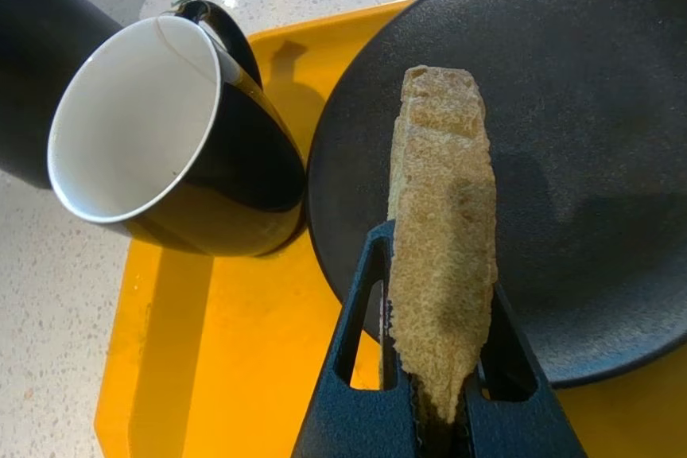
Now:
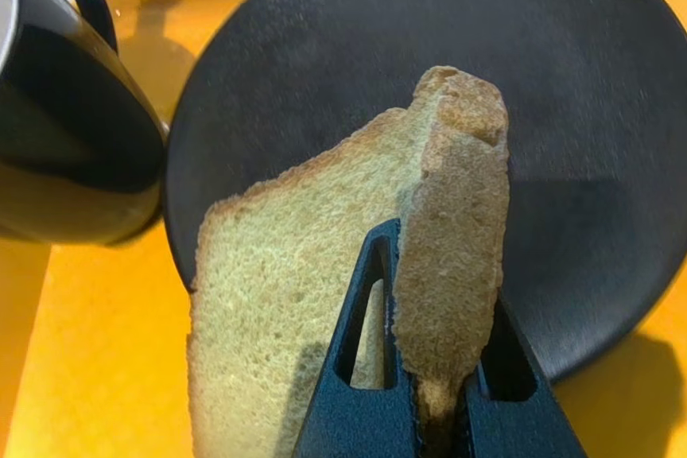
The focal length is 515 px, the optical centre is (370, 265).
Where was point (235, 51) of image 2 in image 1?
[359, 89]
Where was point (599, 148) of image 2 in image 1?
out of view
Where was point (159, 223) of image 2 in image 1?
[301, 236]
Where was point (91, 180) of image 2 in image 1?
[256, 203]
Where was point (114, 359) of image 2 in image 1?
[270, 350]
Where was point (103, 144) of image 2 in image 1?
[267, 174]
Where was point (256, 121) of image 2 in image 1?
[379, 146]
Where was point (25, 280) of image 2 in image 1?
[195, 287]
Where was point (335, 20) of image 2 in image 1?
[443, 56]
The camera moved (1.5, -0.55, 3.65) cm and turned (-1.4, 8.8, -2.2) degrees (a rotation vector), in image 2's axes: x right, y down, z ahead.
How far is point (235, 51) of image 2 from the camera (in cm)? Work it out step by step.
Match in image 1: (359, 89)
Lens distortion: small
Without the rotation = (359, 89) rotated by (1.4, -8.8, 2.2) degrees = (286, 70)
Parallax in x = 286 - 235 = 51 px
Pixels from centre = 286 - 370 = -84 px
Depth = (focal length * move right - pixels from centre * move ahead) / parallax = (515 * 1.5 - (-84) * 3.65) / 51 = (772.5 - (-306.6)) / 51 = 1079.1 / 51 = 21.2 cm
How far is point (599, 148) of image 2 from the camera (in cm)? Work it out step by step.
Match in image 1: out of view, so can't triangulate
Estimated depth: about 17.6 cm
